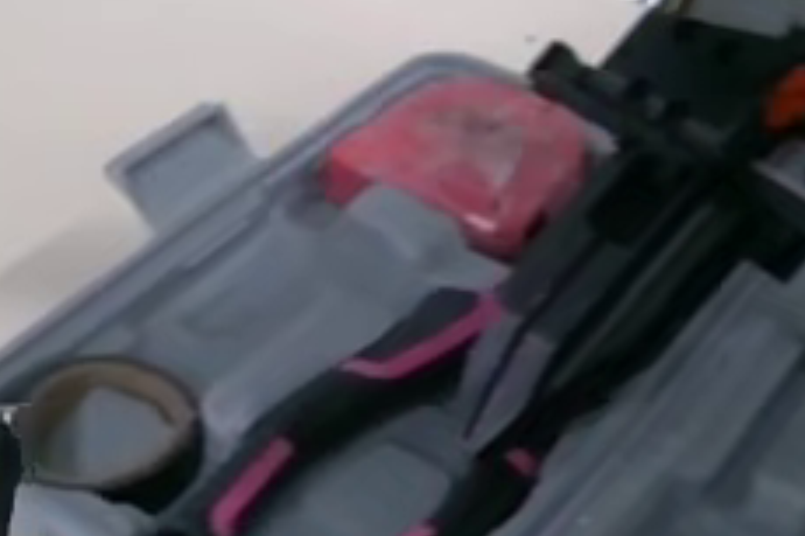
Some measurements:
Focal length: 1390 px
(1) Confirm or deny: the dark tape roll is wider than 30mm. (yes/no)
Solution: Yes.
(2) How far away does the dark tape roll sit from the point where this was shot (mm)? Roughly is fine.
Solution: 295mm.
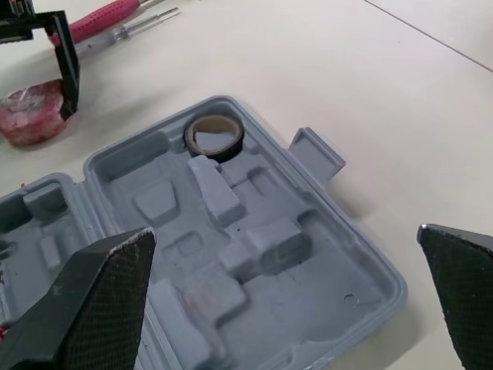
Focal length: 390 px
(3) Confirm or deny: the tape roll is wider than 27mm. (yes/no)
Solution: Yes.
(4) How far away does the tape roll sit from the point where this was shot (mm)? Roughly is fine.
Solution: 288mm.
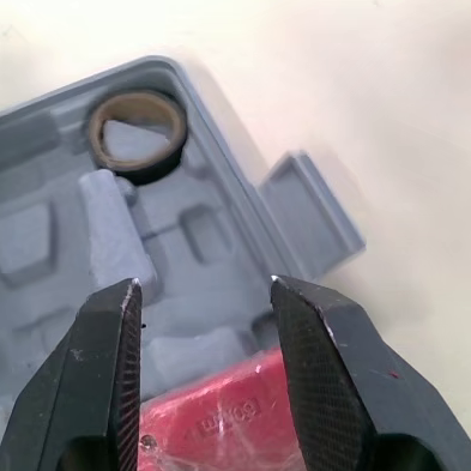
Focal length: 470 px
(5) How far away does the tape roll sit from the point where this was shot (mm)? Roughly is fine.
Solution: 196mm.
